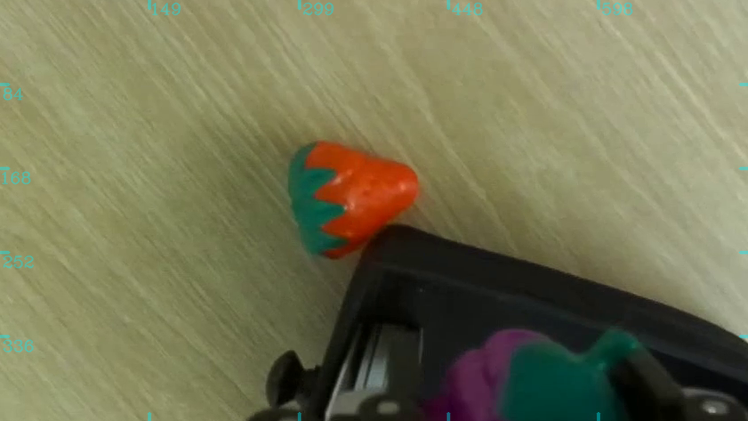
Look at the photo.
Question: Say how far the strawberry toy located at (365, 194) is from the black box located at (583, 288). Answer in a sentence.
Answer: Taking depth into account, the strawberry toy located at (365, 194) and the black box located at (583, 288) are 96 mm apart.

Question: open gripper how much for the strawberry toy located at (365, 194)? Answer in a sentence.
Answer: The span of the strawberry toy located at (365, 194) from edge to edge is 41 mm.

